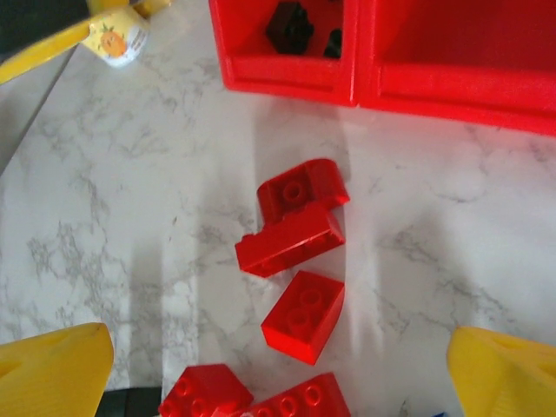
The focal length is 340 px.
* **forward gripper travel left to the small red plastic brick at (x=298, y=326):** 77 mm
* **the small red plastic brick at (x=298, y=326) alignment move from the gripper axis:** 10 mm right, then 66 mm down
